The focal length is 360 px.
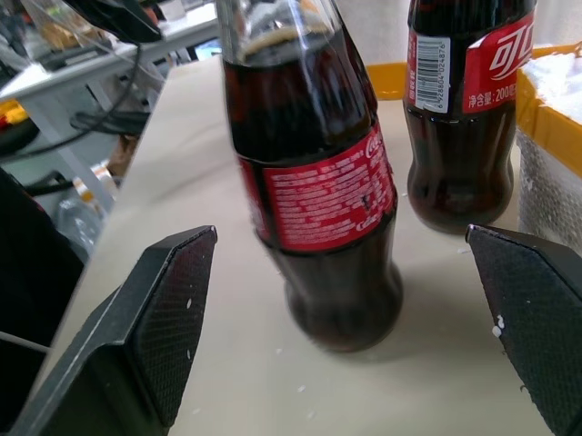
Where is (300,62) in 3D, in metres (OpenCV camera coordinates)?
(0.004, -0.045, 0.103)

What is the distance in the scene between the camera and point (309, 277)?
142 mm

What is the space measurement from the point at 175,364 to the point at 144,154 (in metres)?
0.372

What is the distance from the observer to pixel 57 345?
231 mm

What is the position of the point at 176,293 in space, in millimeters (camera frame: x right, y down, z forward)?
(-22, 16, 73)

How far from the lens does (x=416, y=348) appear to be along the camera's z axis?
15.8cm

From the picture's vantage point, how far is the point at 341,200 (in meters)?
0.118

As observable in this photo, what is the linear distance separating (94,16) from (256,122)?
0.217 m

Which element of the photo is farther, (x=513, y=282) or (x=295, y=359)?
(x=295, y=359)

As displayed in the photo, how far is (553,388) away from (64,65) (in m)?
1.528

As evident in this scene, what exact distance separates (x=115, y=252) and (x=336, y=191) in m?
0.230

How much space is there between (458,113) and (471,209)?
0.190 ft

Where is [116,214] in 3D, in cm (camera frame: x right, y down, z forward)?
(-15.4, -0.2, 32.7)

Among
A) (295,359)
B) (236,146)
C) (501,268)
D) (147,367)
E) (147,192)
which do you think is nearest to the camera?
(147,367)

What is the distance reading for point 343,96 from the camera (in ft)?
0.358

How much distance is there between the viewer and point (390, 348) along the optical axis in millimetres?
162

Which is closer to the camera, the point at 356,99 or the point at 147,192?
the point at 356,99

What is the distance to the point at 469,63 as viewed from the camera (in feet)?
0.484

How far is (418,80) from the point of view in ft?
0.554

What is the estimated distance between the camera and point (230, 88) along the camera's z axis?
11.4 centimetres

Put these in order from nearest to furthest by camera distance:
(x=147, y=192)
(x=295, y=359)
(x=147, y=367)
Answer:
(x=147, y=367) → (x=295, y=359) → (x=147, y=192)

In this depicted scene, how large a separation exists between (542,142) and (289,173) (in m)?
0.093
